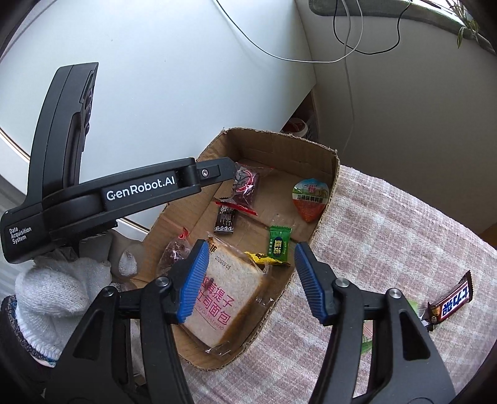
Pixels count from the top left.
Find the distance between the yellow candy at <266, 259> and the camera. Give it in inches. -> about 7.6 in
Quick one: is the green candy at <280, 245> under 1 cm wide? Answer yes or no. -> no
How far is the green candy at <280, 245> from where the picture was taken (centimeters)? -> about 20.9 cm
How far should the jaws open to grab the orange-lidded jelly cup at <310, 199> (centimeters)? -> about 4.1 cm
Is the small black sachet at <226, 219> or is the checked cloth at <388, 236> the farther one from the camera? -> the small black sachet
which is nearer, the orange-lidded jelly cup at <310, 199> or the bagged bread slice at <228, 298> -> the bagged bread slice
